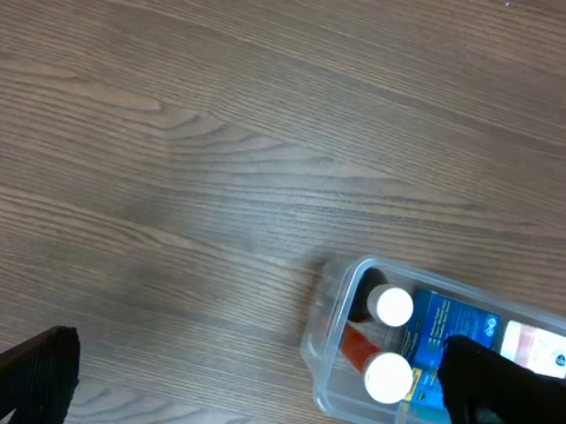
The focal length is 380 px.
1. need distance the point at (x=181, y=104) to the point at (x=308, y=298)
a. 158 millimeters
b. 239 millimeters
b. 239 millimeters
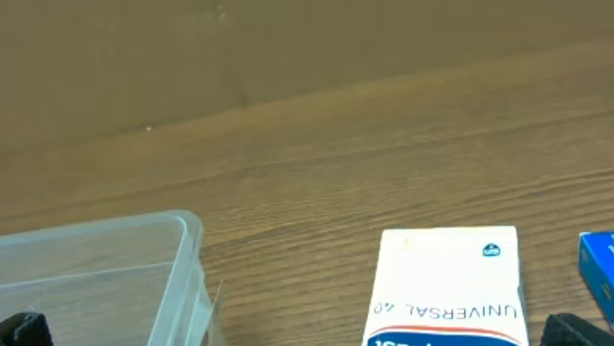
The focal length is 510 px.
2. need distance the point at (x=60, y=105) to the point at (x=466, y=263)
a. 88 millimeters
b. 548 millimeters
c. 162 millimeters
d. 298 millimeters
b. 548 millimeters
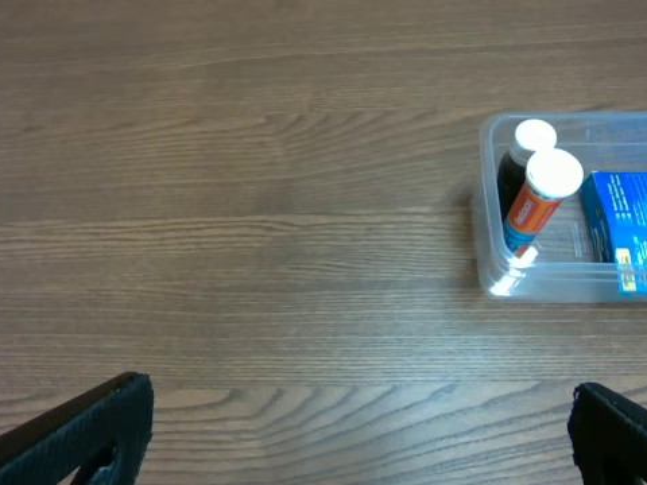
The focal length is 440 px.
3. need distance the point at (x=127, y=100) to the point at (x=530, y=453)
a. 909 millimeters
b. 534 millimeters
b. 534 millimeters
